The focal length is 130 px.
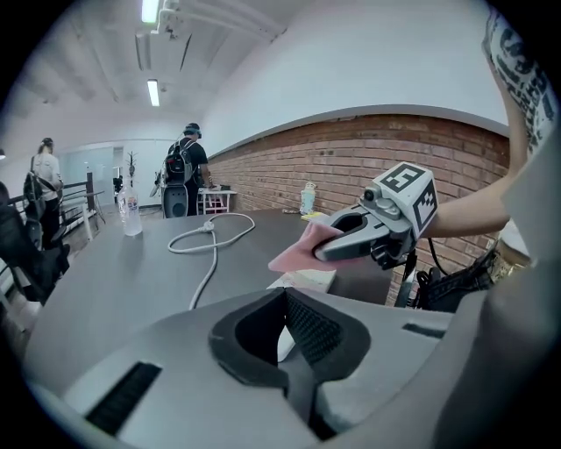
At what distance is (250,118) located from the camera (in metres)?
1.28

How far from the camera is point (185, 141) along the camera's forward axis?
1.23 metres

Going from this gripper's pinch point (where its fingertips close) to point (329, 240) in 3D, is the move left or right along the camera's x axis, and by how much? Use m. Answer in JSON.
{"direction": "right", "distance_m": 0.059}

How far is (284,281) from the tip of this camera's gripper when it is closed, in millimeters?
136

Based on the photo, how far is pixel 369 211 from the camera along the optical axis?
18.4 cm

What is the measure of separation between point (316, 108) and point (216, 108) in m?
2.90

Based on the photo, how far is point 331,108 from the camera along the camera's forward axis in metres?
0.61

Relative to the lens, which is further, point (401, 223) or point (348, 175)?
point (348, 175)

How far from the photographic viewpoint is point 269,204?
1383 millimetres

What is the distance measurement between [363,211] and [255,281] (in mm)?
246

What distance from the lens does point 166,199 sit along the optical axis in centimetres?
124.9

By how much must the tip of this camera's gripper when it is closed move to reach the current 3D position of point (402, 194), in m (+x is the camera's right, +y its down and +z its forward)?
(0.153, -0.092, 0.027)

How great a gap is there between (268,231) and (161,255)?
38.5cm

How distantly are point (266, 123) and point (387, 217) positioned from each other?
1342mm

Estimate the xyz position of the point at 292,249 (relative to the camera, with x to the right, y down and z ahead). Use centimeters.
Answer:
(1.6, 3.6, 17.7)

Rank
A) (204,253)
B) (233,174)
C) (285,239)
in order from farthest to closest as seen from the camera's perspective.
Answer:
1. (233,174)
2. (285,239)
3. (204,253)

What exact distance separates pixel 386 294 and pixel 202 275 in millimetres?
418

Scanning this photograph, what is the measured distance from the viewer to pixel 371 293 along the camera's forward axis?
244mm

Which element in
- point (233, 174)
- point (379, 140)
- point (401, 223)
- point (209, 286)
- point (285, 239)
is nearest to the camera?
point (401, 223)

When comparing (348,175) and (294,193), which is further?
(294,193)

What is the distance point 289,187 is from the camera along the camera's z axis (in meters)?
1.14

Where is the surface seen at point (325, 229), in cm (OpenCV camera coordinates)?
(5.9, 0.8, 16.9)

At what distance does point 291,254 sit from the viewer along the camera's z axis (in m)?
0.18

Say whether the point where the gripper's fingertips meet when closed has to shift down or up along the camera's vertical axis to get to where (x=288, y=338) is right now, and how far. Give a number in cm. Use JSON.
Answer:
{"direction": "down", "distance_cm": 9.5}

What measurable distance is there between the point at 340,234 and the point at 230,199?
7.113ft

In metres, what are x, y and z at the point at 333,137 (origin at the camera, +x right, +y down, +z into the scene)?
(0.361, -0.587, 0.778)

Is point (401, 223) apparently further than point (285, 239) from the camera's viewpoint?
No
